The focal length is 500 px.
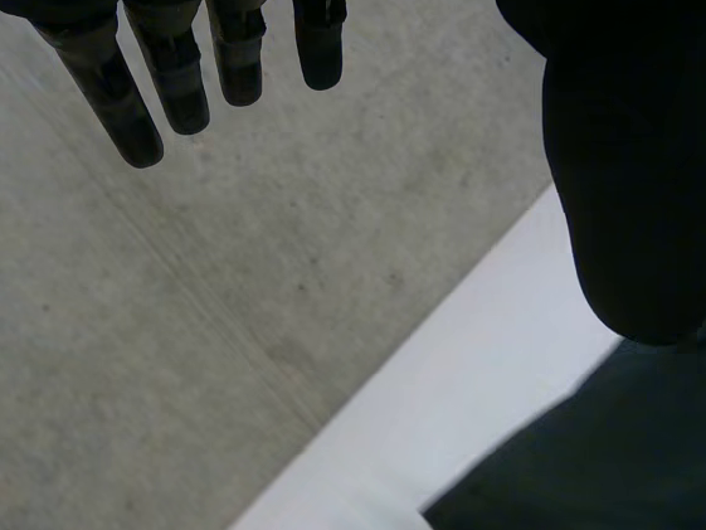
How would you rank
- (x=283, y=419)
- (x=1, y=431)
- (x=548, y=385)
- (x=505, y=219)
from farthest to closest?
(x=505, y=219), (x=283, y=419), (x=1, y=431), (x=548, y=385)

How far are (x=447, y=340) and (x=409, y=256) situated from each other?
0.164 m

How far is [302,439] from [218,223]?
286 millimetres

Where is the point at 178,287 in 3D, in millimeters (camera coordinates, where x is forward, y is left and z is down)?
(569, 204, 27)

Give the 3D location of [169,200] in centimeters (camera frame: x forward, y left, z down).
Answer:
(58.0, 21.8, -7.6)

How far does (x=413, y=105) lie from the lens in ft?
2.472

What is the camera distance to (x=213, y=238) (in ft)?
1.952

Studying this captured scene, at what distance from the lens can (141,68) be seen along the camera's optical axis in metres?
0.588

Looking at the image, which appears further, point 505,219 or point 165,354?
point 505,219

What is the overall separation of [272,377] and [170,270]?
0.177 metres

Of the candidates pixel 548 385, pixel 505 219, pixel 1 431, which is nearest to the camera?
pixel 548 385

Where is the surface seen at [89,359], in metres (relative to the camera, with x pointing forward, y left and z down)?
(0.518, 0.284, 0.102)

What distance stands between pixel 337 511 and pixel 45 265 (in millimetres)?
393

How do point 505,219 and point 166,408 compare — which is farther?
point 505,219

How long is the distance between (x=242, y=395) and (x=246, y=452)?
0.217 feet

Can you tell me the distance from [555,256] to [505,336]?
0.144 metres

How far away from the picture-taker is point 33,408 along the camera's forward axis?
48.9 cm

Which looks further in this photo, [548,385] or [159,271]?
[159,271]

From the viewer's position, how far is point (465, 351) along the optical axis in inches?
20.70

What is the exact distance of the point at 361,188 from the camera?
27.29 inches

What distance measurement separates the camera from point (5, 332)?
48.9 cm

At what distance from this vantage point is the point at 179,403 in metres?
0.549

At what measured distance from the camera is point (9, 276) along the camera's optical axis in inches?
19.63
